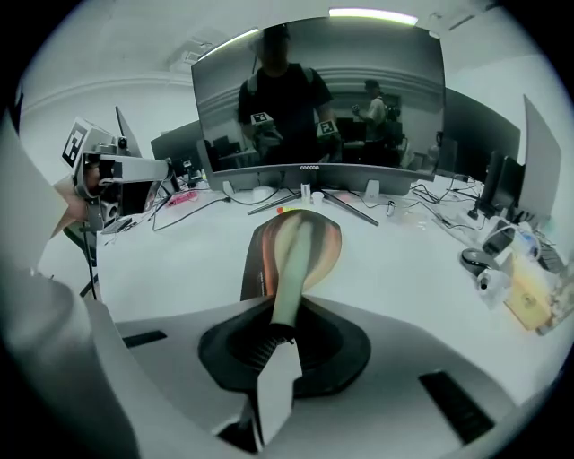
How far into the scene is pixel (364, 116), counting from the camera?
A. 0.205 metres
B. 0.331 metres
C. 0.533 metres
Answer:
A
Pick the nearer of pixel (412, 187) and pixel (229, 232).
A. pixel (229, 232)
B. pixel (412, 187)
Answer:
A
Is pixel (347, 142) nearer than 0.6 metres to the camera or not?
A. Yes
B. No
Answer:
A
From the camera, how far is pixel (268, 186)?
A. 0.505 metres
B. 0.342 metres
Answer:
A
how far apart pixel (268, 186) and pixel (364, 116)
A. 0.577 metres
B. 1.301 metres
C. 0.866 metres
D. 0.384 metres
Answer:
D
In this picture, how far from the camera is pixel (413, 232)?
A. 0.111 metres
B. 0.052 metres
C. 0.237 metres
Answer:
C
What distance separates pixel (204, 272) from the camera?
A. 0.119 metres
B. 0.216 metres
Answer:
B
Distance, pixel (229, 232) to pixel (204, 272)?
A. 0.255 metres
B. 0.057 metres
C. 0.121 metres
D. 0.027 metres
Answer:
C
